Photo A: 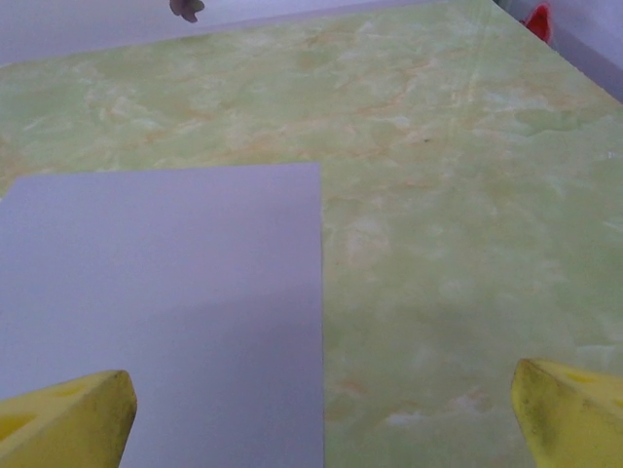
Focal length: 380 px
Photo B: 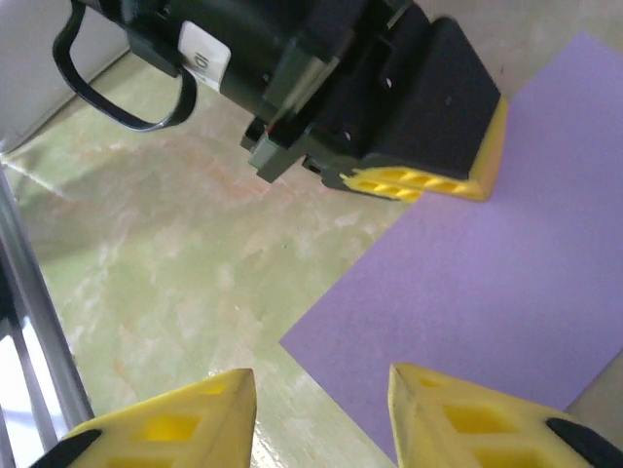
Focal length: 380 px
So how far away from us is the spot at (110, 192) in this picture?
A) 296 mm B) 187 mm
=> A) 296 mm
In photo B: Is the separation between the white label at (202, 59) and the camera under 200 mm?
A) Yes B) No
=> A) Yes
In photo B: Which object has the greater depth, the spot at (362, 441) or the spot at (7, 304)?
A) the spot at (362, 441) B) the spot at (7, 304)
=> B) the spot at (7, 304)
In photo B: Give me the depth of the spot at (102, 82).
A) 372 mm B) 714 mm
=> A) 372 mm
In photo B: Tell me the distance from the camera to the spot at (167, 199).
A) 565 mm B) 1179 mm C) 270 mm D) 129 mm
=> C) 270 mm
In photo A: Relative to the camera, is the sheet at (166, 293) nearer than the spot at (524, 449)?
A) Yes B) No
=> B) No
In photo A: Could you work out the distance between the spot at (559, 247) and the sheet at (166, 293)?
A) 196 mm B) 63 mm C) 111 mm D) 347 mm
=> A) 196 mm
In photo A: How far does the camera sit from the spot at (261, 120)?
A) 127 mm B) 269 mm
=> B) 269 mm
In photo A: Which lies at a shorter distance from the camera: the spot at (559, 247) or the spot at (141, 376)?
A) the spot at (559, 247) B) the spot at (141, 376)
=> B) the spot at (141, 376)
